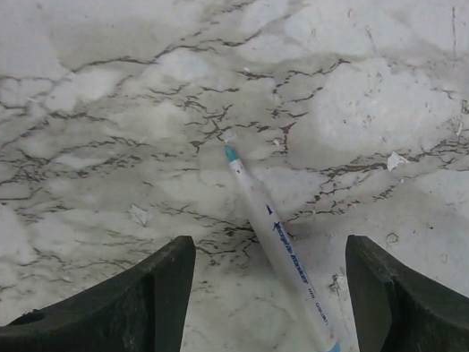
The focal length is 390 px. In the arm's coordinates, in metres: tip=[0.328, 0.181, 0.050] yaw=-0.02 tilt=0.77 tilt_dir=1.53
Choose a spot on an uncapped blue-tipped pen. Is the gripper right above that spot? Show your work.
Uncapped blue-tipped pen: pixel (277, 247)
Going straight down, the gripper lands at: (271, 227)
Error right in the image: about 0.002 m
Error up in the image: about -0.010 m
Image right, in the arm's axes = (cos(yaw), sin(yaw)) = (cos(-0.02), sin(-0.02)) = (1.000, -0.020)
Image up, in the arm's axes = (-sin(yaw), cos(yaw)) = (0.020, 1.000)
Move = error right * image right + error up * image up = 0.002 * (1.000, -0.020) + (-0.010) * (0.020, 1.000) = (0.002, -0.010) m
New position = tip + move = (0.328, 0.181) + (0.002, -0.010) = (0.330, 0.171) m
Distance to move = sqrt(0.002^2 + (-0.010)^2) = 0.010 m
Lined up (within 0.02 m)? 0.010 < 0.02, so yes
